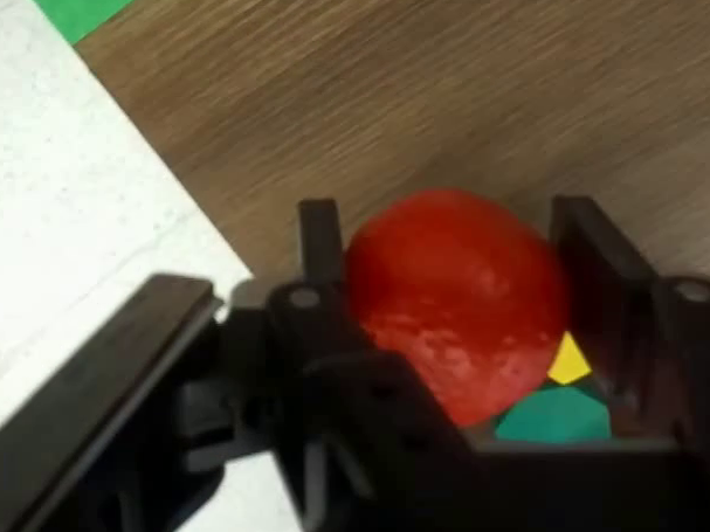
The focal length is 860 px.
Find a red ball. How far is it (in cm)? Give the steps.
Pixel: (456, 283)
Opposite edges: (381, 212), (546, 377)
Size in the image = √((546 − 381)² + (377 − 212)²) = 233 px
True size ≈ 4.2 cm
Depth = focal length × true size / size in the image = 860 × 4.2 / 233 = 15.5 cm
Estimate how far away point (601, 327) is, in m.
0.15
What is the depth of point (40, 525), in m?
0.08
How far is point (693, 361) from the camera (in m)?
0.10
